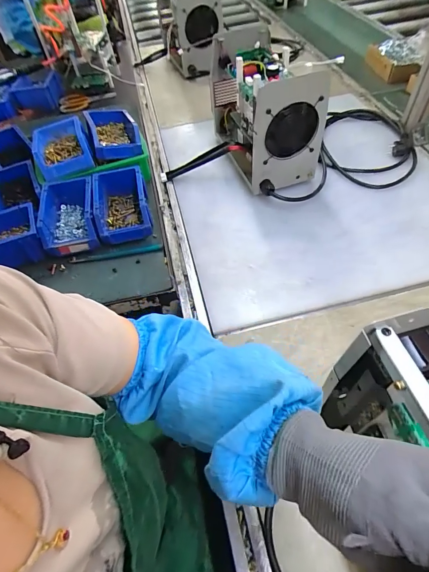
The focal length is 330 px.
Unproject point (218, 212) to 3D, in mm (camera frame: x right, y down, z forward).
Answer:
(9, -163, 734)

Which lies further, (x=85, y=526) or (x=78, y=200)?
(x=78, y=200)

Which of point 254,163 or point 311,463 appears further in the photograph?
point 254,163

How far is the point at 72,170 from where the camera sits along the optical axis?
70.6 centimetres

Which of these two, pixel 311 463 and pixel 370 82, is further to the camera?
pixel 370 82

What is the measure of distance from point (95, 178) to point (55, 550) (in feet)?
2.14

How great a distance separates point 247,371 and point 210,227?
49.3 centimetres

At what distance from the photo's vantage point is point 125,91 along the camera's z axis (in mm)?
1157

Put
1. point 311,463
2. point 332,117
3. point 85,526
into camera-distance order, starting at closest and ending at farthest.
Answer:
point 311,463, point 85,526, point 332,117

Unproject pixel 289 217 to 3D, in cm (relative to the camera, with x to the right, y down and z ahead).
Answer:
(16.0, -14.6, 70.7)

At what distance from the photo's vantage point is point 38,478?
20.3cm

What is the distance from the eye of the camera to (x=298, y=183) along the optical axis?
76.3cm

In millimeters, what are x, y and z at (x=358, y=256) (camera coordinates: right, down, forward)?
(277, -58, 636)

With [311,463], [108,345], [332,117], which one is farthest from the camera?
[332,117]

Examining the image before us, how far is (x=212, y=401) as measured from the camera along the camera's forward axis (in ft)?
0.83

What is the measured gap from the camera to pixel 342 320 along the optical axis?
53.9 cm

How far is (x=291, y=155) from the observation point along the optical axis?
0.69 metres

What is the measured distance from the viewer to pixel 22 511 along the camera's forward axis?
191mm

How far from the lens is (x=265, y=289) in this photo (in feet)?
1.97

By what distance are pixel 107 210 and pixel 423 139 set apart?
0.79m

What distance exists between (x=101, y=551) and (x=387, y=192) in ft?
2.58

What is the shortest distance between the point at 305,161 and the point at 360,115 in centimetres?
35.5

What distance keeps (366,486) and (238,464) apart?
0.09 metres
